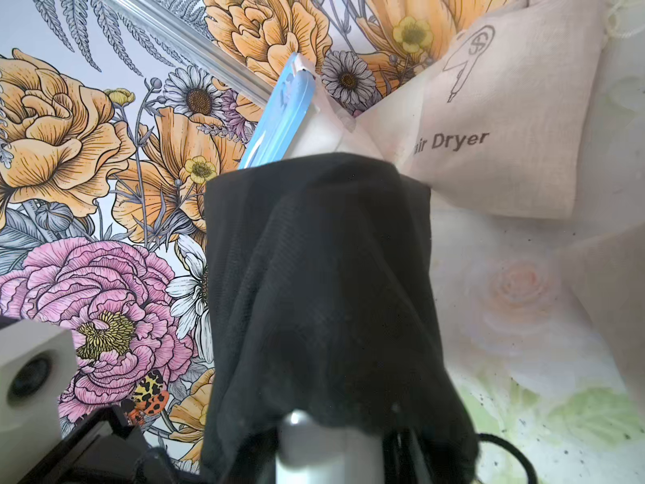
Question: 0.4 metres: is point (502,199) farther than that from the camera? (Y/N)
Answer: N

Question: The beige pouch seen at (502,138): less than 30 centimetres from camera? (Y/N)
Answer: Y

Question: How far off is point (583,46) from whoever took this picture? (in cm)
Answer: It's about 20.3 centimetres away.

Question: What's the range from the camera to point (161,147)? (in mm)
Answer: Estimated at 594 millimetres.

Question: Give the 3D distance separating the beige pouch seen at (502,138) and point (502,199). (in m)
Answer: Roughly 0.047 metres.

